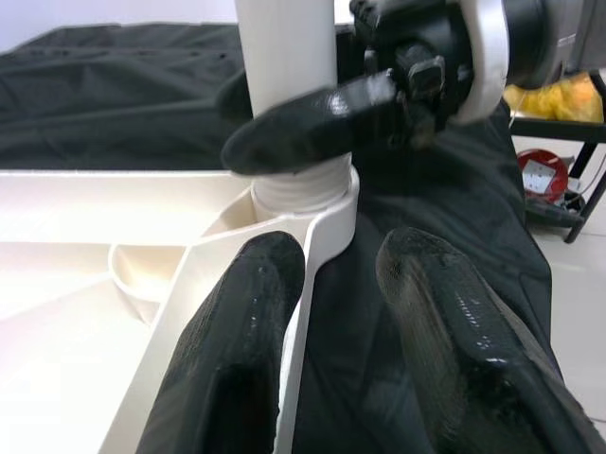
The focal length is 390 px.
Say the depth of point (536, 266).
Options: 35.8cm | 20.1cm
20.1cm
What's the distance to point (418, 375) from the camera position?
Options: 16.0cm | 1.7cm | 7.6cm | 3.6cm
7.6cm
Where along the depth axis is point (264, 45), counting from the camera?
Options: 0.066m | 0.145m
0.145m
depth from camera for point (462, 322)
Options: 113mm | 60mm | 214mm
60mm
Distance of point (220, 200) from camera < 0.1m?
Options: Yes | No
No
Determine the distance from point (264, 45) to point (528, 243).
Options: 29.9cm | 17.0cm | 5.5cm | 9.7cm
17.0cm
